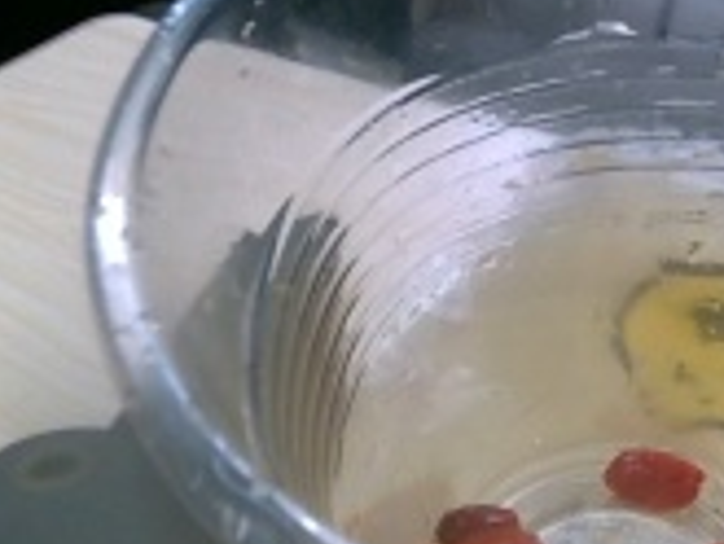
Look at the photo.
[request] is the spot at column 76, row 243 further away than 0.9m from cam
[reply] nope
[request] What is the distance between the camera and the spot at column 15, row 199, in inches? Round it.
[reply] approximately 21in
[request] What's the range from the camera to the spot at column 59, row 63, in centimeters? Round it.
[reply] approximately 65cm
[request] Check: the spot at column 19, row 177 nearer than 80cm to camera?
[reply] yep
